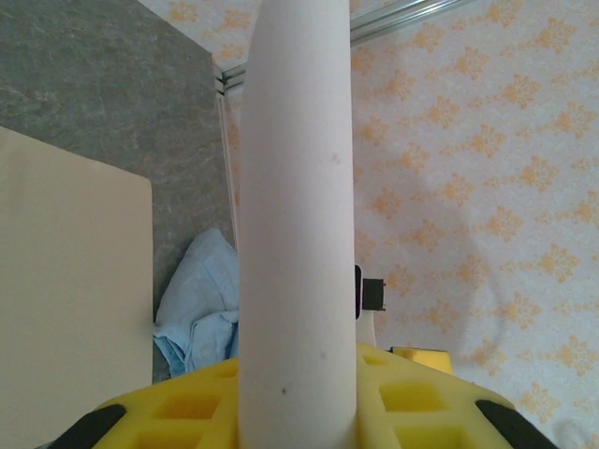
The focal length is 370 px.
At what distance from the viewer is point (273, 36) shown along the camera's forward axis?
65mm

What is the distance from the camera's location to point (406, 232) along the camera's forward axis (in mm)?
649

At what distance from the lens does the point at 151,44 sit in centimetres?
58.4

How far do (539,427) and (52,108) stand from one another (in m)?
0.794

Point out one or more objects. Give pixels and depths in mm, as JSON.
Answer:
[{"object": "paper", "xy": [296, 215], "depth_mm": 60}]

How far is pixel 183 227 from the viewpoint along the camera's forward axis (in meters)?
0.587

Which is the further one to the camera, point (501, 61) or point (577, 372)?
point (501, 61)

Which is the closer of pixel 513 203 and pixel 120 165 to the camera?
pixel 120 165

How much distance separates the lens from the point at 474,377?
59.2 cm

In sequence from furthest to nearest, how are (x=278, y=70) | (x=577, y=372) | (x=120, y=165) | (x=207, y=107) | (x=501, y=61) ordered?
(x=207, y=107) → (x=501, y=61) → (x=577, y=372) → (x=120, y=165) → (x=278, y=70)

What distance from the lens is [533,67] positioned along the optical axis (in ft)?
1.923

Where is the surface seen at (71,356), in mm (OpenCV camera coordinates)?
(-240, 141, 391)

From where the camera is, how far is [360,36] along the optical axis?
0.695 m

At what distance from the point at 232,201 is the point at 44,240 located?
1.235ft

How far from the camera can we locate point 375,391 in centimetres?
6.7

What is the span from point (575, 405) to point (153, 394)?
68.5cm

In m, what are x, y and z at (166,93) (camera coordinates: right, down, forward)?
(-0.210, -0.216, 0.598)

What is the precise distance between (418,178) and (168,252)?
436 millimetres
